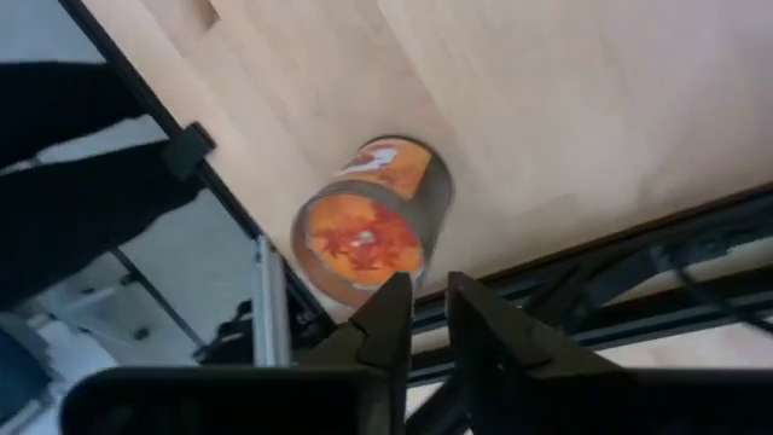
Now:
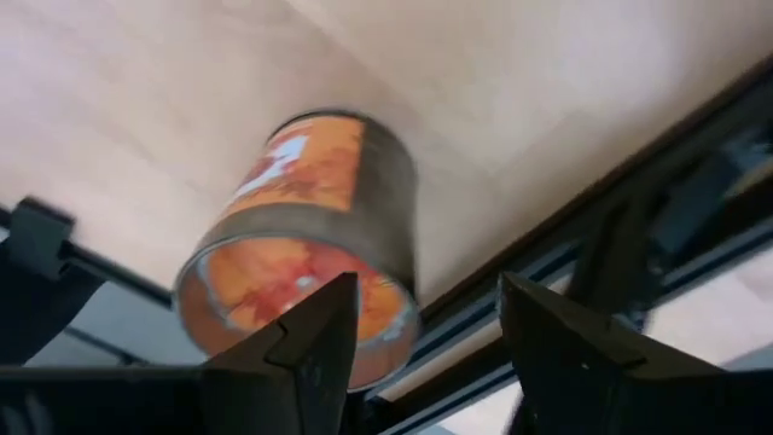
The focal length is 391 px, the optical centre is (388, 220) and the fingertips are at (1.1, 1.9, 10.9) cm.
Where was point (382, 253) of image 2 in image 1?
[422, 231]
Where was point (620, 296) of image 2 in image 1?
[552, 320]
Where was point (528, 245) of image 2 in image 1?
[510, 274]
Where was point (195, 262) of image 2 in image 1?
[317, 197]
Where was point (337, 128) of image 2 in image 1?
[416, 153]
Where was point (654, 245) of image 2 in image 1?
[585, 294]
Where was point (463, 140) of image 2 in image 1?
[491, 187]
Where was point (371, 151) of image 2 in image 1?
[430, 173]
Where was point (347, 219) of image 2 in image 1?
[409, 204]
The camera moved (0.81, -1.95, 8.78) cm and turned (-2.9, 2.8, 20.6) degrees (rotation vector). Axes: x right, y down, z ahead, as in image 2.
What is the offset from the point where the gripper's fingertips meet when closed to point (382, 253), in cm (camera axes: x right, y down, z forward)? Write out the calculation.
In image 1: (422, 231)
Lens distortion: small
Corrected for the turn = (422, 231) rotated by (2.9, -2.8, -20.6) degrees = (401, 202)
Shift in y = 202 − 253 = -51 px
Pixels from centre = 202 − 220 = -18 px
Depth = (focal length × move down − pixels from centre × move ahead) ÷ shift = (391 × (-1.95) − (-18) × 8.78) ÷ (-51) = (-762.45 − (-158.04)) ÷ (-51) = -604.41 ÷ (-51) = 11.9 cm
Right of the camera = (x − centre x) × depth ÷ focal length = (382 − 388) × 11.9 ÷ 391 = -0.2 cm
Down from the camera = (y − centre y) × depth ÷ focal length = (253 − 220) × 11.9 ÷ 391 = 1.0 cm
From the fingertips = (right, down, depth) − fingertips = (-0.2, 1.0, 11.9) − (1.1, 1.9, 10.9) = (-1.3, -0.9, 1.0) cm
Would the fingertips close on that exact spot? maybe
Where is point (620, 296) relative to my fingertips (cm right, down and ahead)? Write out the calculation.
In image 1: (552, 320)
Lens distortion: small
Corrected for the turn = (552, 320) rotated by (2.9, -2.8, -20.6) degrees = (550, 239)
Shift in x = 550 − 620 = -70 px
Pixels from centre = 550 − 388 = 162 px
Depth = (focal length × move right − pixels from centre × move ahead) ÷ shift = (391 × 0.81 − 162 × 8.78) ÷ (-70) = (316.71 − 1422.36) ÷ (-70) = -1105.65 ÷ (-70) = 15.8 cm
Right of the camera = (x − centre x) × depth ÷ focal length = (620 − 388) × 15.8 ÷ 391 = 9.4 cm
Down from the camera = (y − centre y) × depth ÷ focal length = (296 − 220) × 15.8 ÷ 391 = 3.1 cm
From the fingertips = (right, down, depth) − fingertips = (9.4, 3.1, 15.8) − (1.1, 1.9, 10.9) = (8.3, 1.2, 4.9) cm
Would the fingertips close on that exact spot? no
